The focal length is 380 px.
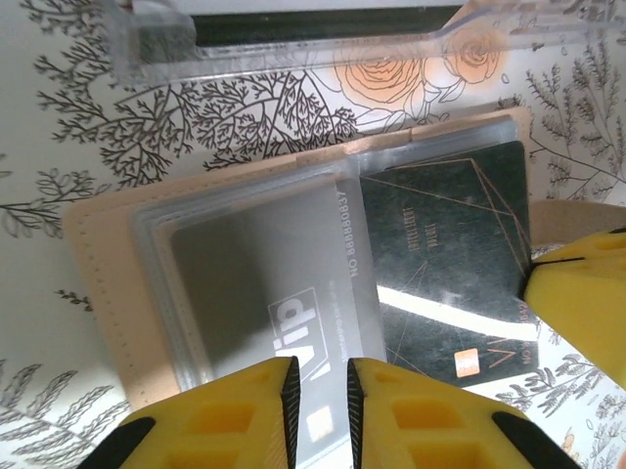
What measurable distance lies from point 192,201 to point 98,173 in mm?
22

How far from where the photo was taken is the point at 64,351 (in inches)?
3.67

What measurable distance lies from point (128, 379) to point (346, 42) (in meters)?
0.11

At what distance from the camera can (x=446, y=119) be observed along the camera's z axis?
5.32 inches

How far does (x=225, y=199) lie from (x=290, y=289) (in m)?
0.03

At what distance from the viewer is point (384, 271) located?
121mm

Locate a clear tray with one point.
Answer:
(293, 39)

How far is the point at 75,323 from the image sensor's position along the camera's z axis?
0.306 ft

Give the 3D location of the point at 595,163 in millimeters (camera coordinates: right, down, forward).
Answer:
(137, -35, 185)

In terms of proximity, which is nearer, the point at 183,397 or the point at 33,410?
the point at 183,397

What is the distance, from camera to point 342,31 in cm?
9.7

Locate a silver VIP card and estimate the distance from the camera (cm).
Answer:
(264, 283), 10.4 cm

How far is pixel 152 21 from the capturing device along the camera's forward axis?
0.07 m

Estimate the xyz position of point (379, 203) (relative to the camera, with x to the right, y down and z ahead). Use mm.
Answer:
(19, -10, 116)

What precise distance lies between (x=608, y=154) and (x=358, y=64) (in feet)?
0.50

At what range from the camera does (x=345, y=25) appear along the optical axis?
3.73 inches

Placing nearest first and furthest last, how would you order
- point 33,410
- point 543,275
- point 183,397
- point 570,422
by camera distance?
1. point 183,397
2. point 33,410
3. point 543,275
4. point 570,422

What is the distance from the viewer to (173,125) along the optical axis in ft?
0.31

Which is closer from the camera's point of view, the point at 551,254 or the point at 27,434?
the point at 27,434
